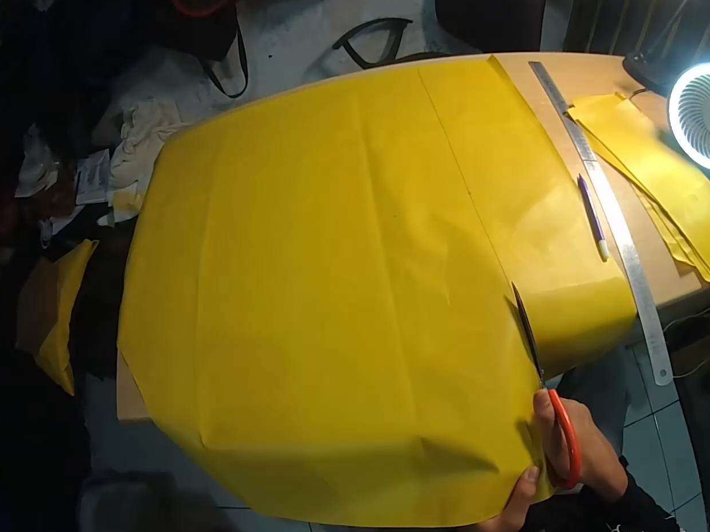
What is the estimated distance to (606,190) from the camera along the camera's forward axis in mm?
382

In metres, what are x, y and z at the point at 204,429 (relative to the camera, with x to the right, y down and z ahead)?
(-0.188, 0.183, 0.354)

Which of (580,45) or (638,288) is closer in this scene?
(638,288)

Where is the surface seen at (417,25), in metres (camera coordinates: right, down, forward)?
(0.178, -0.914, 1.088)

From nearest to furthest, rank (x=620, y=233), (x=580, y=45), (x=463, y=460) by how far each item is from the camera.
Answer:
(x=463, y=460)
(x=620, y=233)
(x=580, y=45)

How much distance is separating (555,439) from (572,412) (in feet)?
0.11

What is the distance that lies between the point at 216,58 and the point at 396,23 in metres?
0.68

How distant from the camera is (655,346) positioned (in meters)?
0.27

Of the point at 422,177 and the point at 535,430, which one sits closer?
the point at 535,430

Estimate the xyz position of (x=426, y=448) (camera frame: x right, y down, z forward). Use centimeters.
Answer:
(5.7, 16.1, 27.4)

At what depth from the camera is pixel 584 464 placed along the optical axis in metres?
0.22

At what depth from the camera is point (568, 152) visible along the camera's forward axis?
1.389 ft

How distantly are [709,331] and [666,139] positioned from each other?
0.73 m

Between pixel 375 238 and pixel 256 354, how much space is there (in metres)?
0.19

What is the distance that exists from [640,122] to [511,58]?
28.6cm

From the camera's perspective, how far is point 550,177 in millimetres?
409

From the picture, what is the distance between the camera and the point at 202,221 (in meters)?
0.50

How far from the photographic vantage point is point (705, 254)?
293mm

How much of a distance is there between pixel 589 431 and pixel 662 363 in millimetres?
134

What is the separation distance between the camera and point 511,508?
23.1 centimetres

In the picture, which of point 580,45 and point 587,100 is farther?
point 580,45

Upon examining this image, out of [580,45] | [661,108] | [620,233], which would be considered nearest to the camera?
[620,233]

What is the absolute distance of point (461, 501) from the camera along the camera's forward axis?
24.7 cm
